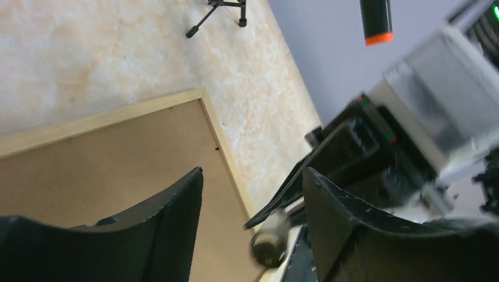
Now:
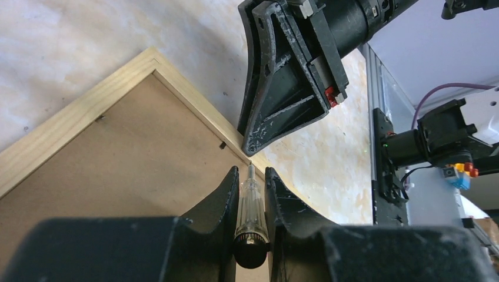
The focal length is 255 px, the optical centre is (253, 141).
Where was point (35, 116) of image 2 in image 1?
[138, 96]
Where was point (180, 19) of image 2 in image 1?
[215, 76]
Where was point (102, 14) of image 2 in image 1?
[180, 62]
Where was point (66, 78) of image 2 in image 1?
[154, 85]
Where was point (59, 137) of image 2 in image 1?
[146, 108]
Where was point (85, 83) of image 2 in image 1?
[161, 90]
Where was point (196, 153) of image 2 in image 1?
[197, 145]
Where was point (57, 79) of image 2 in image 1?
[151, 84]
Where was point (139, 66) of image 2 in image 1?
[188, 92]
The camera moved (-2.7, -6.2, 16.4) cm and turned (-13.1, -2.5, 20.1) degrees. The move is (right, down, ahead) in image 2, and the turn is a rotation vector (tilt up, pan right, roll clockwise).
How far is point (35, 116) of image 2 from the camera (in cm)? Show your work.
Same point in image 1: (138, 96)
Lens distortion: small
Corrected for the turn = (138, 96) rotated by (13.1, 2.5, -20.1) degrees = (127, 78)
Shift in x = 127 - 35 = 92 px
Pixels from centre = 127 - 253 = -126 px
Depth = (focal length × move right - pixels from centre × move ahead) / shift = (255 × (-2.7) - (-126) × 16.4) / 92 = (-688.5 - (-2066.4)) / 92 = 1377.9 / 92 = 15.0 cm
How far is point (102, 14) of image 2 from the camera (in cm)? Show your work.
Same point in image 1: (180, 62)
Lens distortion: small
Corrected for the turn = (180, 62) rotated by (13.1, 2.5, -20.1) degrees = (151, 27)
Shift in x = 151 - 102 = 49 px
Pixels from centre = 151 - 253 = -102 px
Depth = (focal length × move right - pixels from centre × move ahead) / shift = (255 × (-2.7) - (-102) × 16.4) / 49 = (-688.5 - (-1672.8)) / 49 = 984.3 / 49 = 20.1 cm
